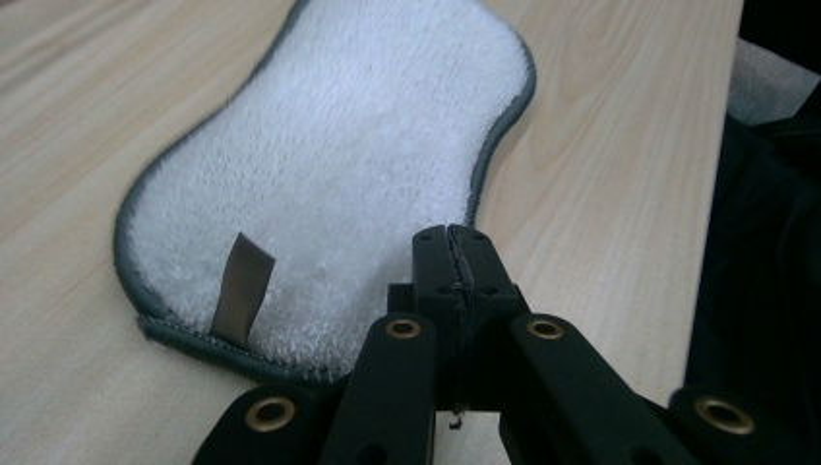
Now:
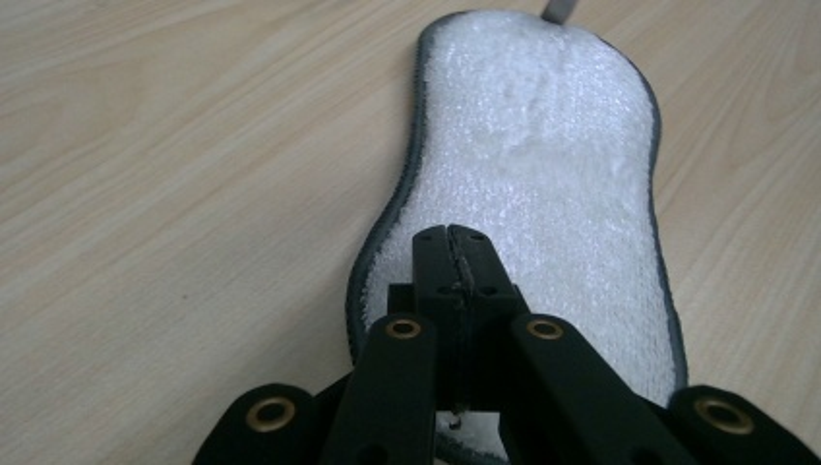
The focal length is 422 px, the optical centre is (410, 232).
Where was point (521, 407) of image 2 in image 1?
on the gripper
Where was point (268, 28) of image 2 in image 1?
out of view
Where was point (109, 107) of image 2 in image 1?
out of view
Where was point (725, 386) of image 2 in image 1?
out of view
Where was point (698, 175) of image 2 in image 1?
hidden
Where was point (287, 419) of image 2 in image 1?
on the gripper
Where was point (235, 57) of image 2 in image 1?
out of view
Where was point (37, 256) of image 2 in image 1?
out of view
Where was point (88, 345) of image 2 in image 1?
out of view
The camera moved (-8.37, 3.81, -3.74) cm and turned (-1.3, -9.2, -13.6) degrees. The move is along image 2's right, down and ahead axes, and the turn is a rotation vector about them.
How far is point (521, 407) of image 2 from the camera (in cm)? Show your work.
Match in image 1: it moves with the camera, so can't triangulate
Estimated depth ≈ 6.7 cm
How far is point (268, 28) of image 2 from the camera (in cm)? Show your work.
Match in image 1: out of view, so can't triangulate
Estimated depth ≈ 16.8 cm
